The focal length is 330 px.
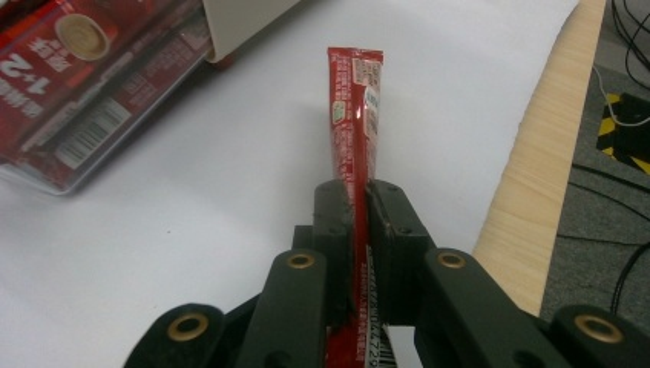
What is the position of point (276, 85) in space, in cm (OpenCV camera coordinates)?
(-2.8, -5.8, 19.6)

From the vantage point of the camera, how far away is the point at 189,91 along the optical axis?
0.620 feet

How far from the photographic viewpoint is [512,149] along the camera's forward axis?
0.20 meters

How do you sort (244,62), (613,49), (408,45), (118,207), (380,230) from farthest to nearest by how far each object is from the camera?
(613,49) > (408,45) > (244,62) > (118,207) > (380,230)

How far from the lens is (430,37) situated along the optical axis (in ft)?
0.76

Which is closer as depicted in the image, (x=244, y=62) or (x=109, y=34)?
(x=109, y=34)

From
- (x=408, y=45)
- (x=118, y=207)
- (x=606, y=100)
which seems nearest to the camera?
(x=118, y=207)

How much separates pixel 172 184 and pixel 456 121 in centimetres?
15.5

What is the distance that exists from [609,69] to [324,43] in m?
1.63

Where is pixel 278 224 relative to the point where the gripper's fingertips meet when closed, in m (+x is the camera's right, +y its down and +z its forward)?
(-0.030, 0.012, 0.037)

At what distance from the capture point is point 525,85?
8.33 inches

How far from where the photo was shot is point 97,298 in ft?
0.42

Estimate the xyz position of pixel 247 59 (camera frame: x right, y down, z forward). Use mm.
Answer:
(-48, -78, 207)

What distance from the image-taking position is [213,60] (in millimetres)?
176

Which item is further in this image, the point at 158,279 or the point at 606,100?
the point at 606,100

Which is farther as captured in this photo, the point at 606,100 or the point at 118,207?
the point at 606,100

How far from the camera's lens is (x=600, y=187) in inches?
40.83

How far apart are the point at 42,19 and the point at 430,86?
18.5 cm

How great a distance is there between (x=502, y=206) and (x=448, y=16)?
152mm

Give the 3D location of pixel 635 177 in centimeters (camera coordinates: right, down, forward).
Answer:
(100.1, -2.2, 106.5)

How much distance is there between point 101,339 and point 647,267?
4.112 feet

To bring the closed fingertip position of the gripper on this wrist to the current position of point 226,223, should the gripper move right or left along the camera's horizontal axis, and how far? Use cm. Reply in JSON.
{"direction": "left", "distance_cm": 5.3}

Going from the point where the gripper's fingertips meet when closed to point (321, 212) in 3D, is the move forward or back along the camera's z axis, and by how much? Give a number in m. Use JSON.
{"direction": "back", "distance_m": 0.027}

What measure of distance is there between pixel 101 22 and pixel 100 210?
78mm

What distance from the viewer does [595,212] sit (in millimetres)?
990

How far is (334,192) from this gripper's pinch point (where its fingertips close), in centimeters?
1.9

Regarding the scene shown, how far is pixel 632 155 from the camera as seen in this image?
111.2cm
